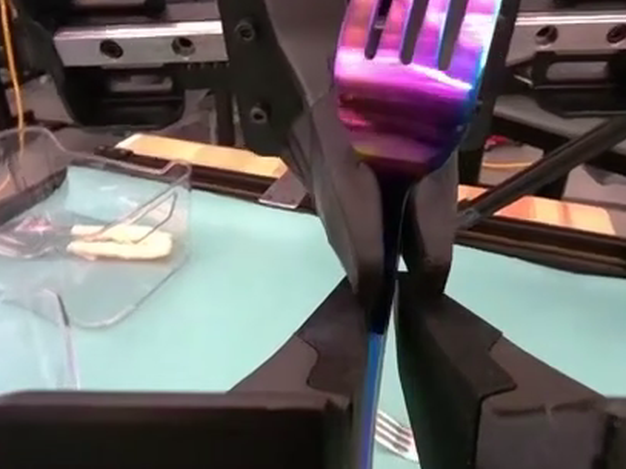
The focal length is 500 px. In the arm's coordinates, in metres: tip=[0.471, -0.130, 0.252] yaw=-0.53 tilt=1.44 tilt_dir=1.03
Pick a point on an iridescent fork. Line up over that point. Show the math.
Iridescent fork: pixel (428, 77)
Spot straight below the gripper: (377, 292)
Offset right in the image ≈ 0.002 m
Offset up in the image ≈ -0.006 m, ignoring height (the point only appears above the landing spot because of the viewpoint)
Image right, in the arm's axes = (cos(yaw), sin(yaw)) = (cos(-0.53), sin(-0.53)) = (0.863, -0.506)
Image up, in the arm's axes = (-sin(yaw), cos(yaw)) = (0.506, 0.863)
Move = offset right · image right + offset up · image up = 0.002 · (0.863, -0.506) + (-0.006) · (0.506, 0.863) = (-0.001, -0.006) m
Goal = tip + move = (0.471, -0.130) + (-0.001, -0.006) = (0.470, -0.136) m
Distance to move = √((-0.001)² + (-0.006)²) = 0.006 m
Lined up already (within 0.02 m)? 0.006 < 0.02, so yes
